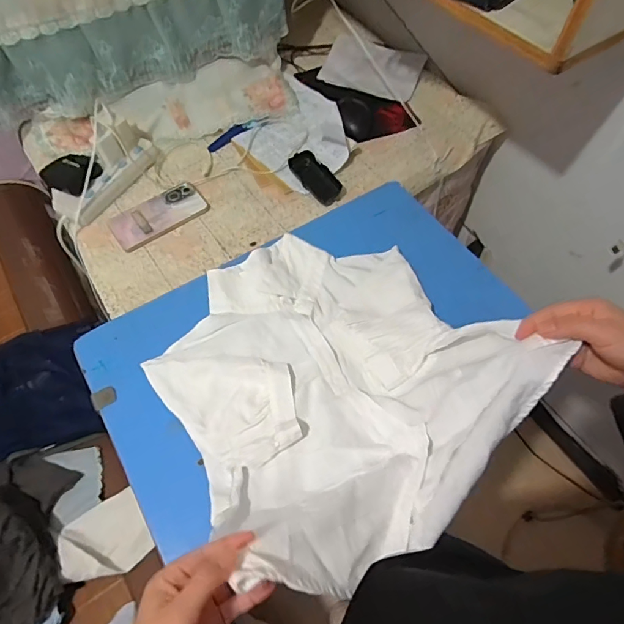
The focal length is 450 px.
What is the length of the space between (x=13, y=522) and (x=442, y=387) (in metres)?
0.76

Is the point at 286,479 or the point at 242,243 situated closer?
the point at 286,479

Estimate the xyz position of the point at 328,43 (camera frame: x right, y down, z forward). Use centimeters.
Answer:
(4.0, -63.5, 105.9)

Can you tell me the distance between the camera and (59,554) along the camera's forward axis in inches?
31.71

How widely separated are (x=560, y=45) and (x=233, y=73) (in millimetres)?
704

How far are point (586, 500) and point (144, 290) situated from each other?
128.7cm

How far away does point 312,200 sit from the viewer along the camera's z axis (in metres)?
0.82

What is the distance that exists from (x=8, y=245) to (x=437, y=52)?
3.822 ft

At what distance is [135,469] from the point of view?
56.9cm

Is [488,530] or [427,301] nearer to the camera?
[427,301]

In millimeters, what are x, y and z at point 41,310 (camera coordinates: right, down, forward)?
(-678, -4, 1123)

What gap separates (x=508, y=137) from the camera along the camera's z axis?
3.138ft

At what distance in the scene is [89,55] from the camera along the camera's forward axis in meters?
0.83

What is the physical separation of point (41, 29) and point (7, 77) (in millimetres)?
114

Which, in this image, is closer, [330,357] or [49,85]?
[330,357]

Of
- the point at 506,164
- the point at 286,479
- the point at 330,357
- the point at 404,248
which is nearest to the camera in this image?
the point at 286,479

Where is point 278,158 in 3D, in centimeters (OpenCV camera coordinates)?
(-6.5, -29.8, 86.7)

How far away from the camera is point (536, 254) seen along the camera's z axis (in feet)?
3.52

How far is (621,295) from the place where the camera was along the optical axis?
3.039 ft

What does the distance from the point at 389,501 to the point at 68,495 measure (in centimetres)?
69.7

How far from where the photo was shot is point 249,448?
0.56 metres

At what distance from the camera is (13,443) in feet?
2.92

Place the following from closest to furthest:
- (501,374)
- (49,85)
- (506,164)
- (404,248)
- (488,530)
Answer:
(501,374) < (404,248) < (49,85) < (506,164) < (488,530)
